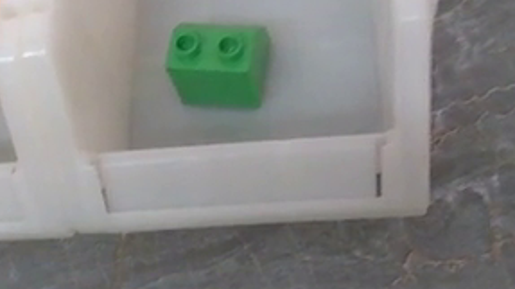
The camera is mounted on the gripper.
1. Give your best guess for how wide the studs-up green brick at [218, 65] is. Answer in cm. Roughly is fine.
Roughly 4 cm.
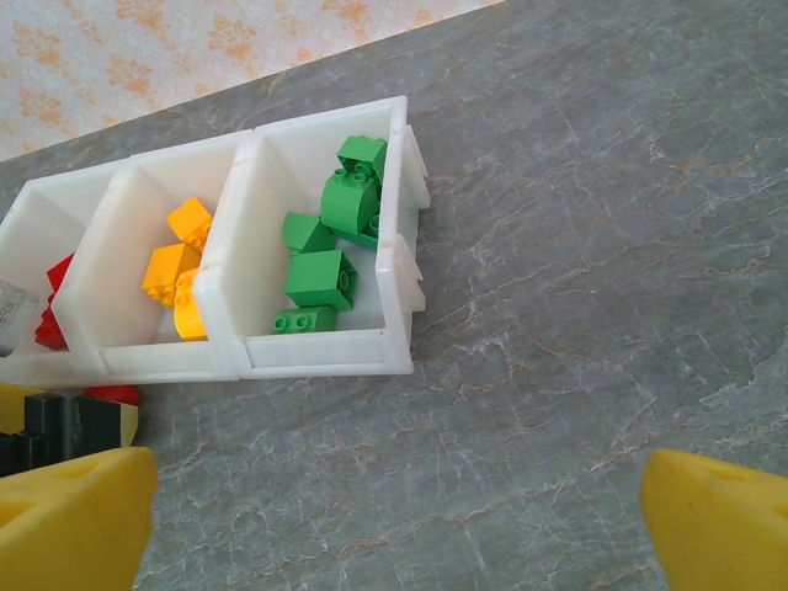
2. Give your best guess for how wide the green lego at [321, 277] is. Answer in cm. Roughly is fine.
Roughly 5 cm.
